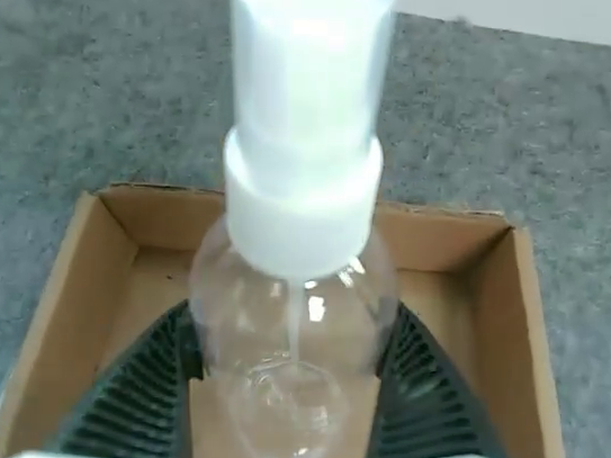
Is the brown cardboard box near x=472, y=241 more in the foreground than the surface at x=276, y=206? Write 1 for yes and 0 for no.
0
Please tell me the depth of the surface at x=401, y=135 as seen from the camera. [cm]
I'd say 24.3 cm.
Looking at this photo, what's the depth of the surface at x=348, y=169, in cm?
Depth: 6.9 cm.
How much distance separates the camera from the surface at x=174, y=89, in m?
Estimated at 0.255 m.
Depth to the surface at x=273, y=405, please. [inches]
It's 4.6 in away.
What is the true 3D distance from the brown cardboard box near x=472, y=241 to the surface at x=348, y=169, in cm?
Estimated: 12.9 cm.
